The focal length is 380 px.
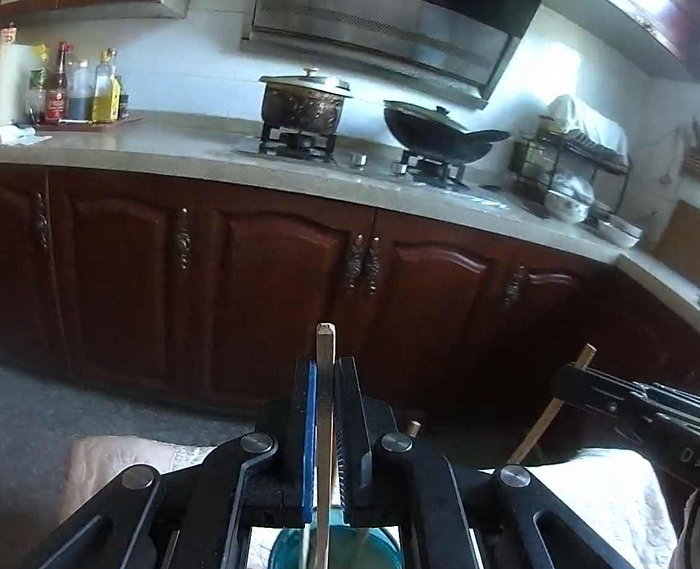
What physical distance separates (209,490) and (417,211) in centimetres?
80.3

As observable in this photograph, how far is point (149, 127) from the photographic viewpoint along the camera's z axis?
971 mm

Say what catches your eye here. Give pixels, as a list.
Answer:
- chopstick (323, 469)

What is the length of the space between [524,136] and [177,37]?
1.328 meters

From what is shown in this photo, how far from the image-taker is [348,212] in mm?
822

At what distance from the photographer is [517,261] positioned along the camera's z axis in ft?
3.061

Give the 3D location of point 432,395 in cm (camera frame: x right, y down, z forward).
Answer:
(25.2, 33.6, 111.5)

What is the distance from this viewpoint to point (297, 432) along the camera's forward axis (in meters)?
0.087

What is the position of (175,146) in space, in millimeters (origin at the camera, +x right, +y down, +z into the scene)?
(-389, -312, 761)

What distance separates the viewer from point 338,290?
908 mm

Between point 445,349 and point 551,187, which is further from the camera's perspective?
point 551,187

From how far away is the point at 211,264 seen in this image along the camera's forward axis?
0.836 m

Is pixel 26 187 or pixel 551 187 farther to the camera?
pixel 551 187

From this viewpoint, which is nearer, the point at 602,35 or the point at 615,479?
the point at 615,479

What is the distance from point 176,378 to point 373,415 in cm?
103.3

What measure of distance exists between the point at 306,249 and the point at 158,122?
2.355 ft

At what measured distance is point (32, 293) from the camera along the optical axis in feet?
2.588

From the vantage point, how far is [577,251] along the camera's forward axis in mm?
923
